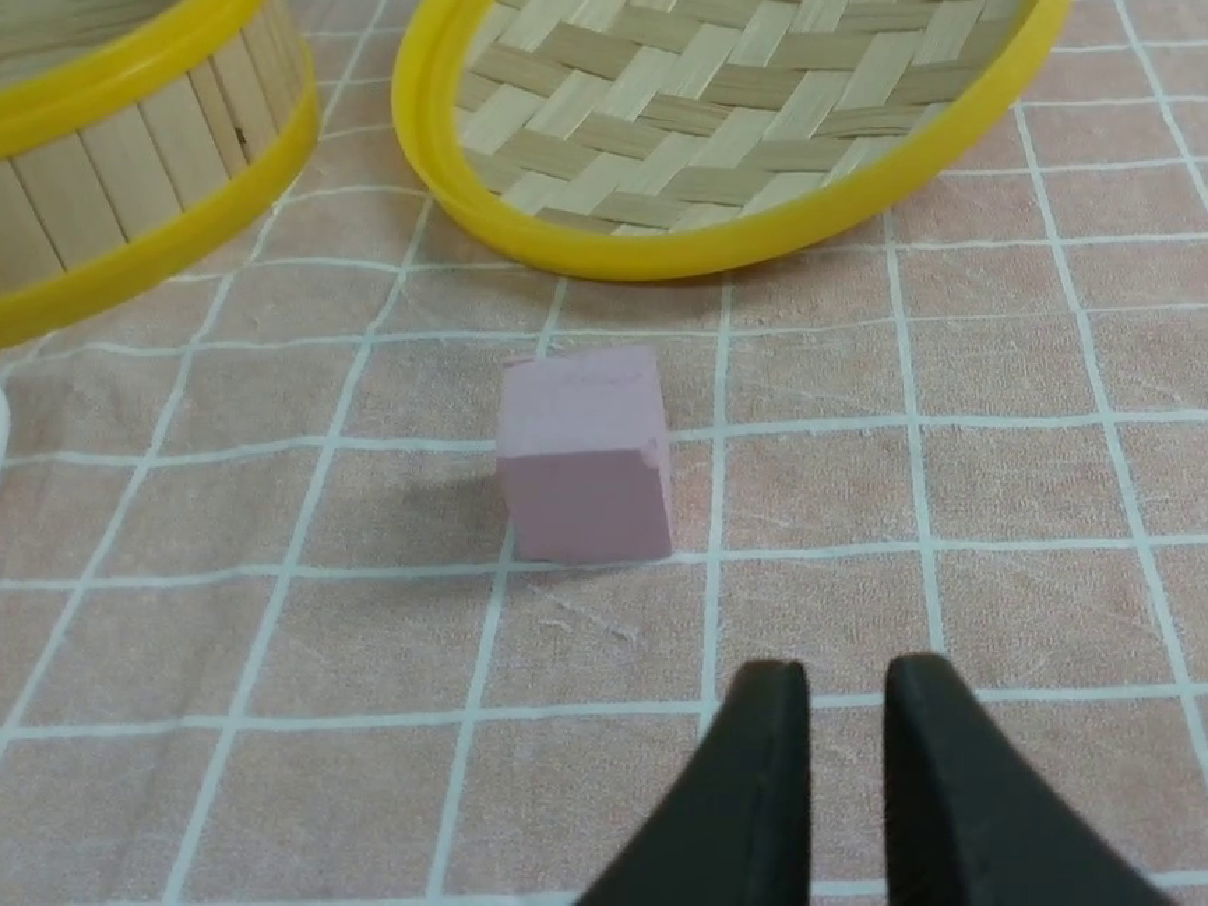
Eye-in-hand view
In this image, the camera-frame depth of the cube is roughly 247 millimetres.
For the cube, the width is 34 millimetres.
